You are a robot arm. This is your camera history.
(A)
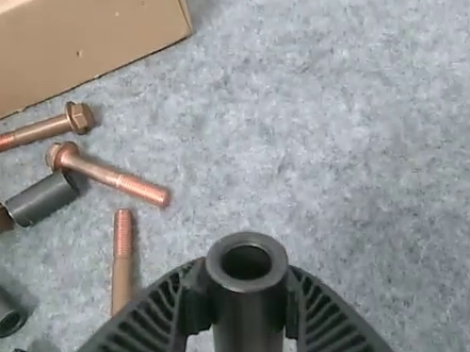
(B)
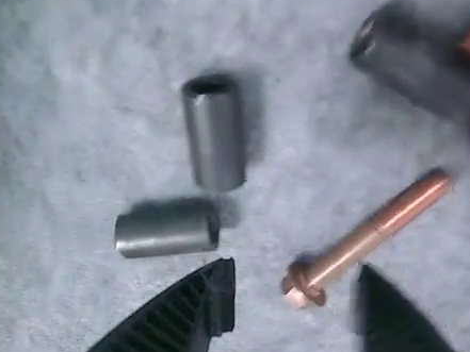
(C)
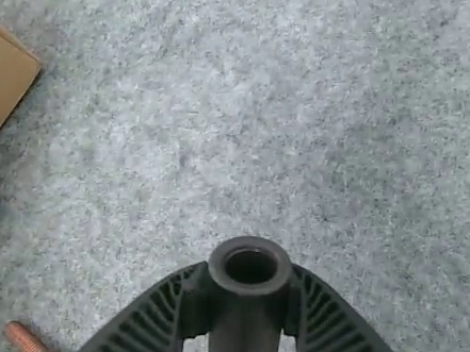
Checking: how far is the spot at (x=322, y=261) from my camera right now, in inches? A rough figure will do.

approx. 9 inches

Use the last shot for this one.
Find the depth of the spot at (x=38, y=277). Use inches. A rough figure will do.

approx. 11 inches

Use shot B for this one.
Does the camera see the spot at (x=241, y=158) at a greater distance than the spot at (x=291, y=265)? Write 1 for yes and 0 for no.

0

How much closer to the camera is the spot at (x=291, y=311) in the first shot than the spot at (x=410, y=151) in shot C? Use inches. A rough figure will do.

4 inches

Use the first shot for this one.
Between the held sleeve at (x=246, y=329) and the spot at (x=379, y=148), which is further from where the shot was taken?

the spot at (x=379, y=148)

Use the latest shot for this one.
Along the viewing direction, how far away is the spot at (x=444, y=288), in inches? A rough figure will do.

approx. 8 inches

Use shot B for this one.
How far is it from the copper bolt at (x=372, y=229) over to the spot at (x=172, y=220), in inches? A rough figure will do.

approx. 3 inches

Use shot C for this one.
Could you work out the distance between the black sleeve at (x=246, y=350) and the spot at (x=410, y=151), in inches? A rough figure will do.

approx. 5 inches

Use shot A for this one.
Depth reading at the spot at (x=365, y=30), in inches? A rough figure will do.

approx. 12 inches

